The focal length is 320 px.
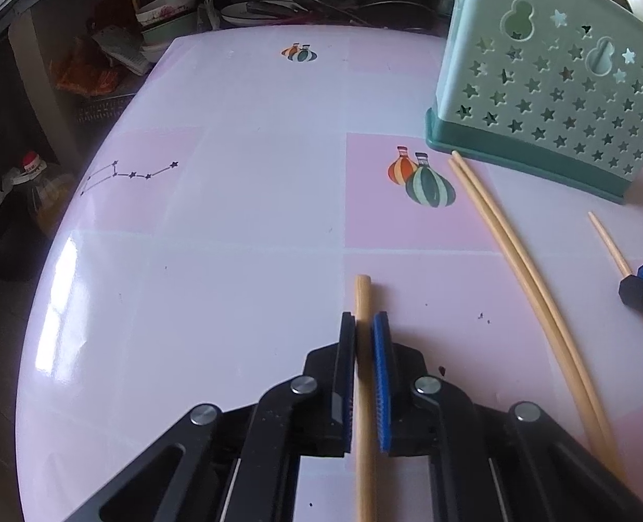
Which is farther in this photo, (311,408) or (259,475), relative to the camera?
(311,408)

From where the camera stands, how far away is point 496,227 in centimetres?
15.9

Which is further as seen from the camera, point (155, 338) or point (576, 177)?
point (576, 177)

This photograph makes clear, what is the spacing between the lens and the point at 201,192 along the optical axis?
0.577ft

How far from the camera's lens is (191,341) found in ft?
0.421

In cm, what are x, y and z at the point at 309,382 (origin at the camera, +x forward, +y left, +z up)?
(8.3, 0.4, -3.3)

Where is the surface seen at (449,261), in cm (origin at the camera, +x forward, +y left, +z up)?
(15.0, -6.3, 0.0)

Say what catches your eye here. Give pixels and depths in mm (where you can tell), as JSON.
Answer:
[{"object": "bottle", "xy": [41, 188]}, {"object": "wooden chopstick", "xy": [365, 418], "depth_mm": 111}, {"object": "pink round table", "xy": [234, 209], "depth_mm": 168}, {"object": "green star-cut utensil holder", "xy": [562, 105], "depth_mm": 142}]

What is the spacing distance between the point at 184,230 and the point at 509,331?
17.1cm

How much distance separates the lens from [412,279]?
145 mm

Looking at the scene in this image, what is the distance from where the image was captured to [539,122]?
15.8 centimetres

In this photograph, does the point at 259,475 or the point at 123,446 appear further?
the point at 123,446

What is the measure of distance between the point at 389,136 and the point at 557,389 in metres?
0.188

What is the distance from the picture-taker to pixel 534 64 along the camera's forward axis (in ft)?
0.420

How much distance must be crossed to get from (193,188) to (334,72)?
0.590ft

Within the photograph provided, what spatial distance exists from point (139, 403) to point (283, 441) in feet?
0.290

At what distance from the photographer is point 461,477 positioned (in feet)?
0.160

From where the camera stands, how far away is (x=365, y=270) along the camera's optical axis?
0.148m
